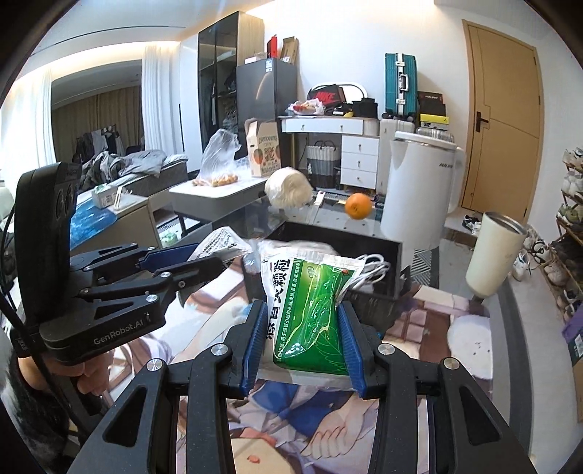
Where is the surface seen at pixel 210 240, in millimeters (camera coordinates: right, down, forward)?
(-78, -11, 179)

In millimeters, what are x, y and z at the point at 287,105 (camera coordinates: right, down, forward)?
(-162, -1600, 2054)

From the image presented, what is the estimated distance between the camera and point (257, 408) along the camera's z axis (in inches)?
6.70

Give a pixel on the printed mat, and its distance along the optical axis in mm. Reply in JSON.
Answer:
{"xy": [328, 430], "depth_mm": 152}

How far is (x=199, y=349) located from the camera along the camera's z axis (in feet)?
0.736

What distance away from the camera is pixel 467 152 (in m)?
1.620

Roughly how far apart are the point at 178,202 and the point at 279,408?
134.1cm

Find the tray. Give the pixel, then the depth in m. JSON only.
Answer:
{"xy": [364, 239], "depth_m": 0.298}

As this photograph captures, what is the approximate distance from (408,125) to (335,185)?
0.957 m

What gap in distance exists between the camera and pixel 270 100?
1870 mm

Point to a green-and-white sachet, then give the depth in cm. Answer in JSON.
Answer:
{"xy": [313, 314], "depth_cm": 11.3}

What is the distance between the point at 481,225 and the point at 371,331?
0.314 metres

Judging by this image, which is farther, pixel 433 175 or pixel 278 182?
pixel 278 182

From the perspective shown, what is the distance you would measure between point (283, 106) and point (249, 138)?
1236 millimetres

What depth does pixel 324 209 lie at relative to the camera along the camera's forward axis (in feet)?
1.897

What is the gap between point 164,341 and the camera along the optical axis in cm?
22.6

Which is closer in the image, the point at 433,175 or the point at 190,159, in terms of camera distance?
the point at 433,175

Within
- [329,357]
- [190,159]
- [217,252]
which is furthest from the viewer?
[190,159]

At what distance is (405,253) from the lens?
40.1 centimetres

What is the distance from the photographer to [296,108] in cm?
186.8
